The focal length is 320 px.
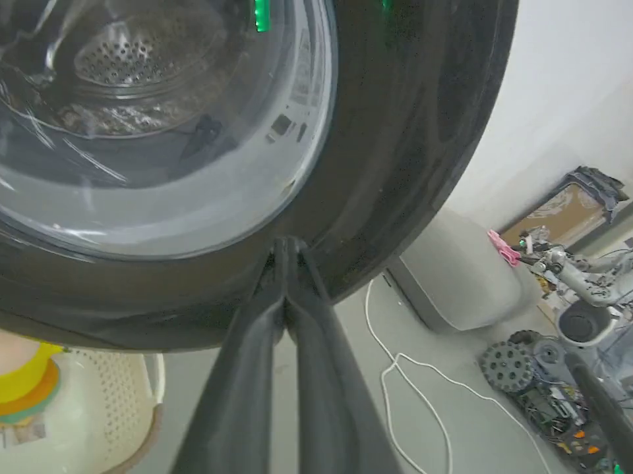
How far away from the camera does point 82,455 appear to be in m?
0.42

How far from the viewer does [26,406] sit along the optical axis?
0.38 meters

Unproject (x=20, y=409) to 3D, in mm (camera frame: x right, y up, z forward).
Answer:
(-374, -220, 370)

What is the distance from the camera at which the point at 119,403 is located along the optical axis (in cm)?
47.0

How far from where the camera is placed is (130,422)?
439 mm

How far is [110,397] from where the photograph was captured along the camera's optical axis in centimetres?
48.0

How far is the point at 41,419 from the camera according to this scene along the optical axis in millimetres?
415

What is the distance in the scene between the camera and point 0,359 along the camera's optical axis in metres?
0.33

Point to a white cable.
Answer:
[395,365]

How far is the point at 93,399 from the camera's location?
473mm
